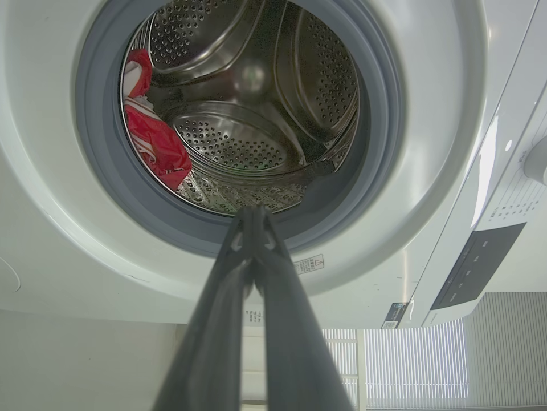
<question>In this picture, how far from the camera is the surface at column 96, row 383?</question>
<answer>~0.825 m</answer>
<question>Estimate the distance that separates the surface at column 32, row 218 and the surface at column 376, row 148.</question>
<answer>~0.425 m</answer>
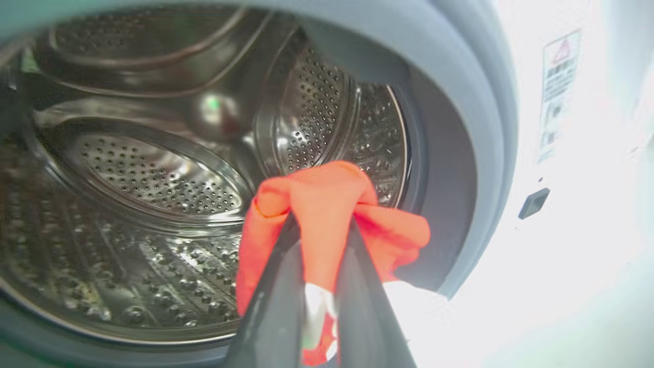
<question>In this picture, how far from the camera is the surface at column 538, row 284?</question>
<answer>~0.245 m</answer>
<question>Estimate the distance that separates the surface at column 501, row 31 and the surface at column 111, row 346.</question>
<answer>~0.307 m</answer>
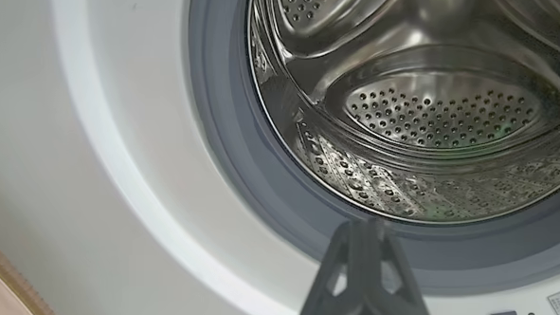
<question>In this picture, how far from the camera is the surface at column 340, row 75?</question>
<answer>~0.729 m</answer>
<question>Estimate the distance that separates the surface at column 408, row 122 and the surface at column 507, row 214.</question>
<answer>~0.367 m</answer>
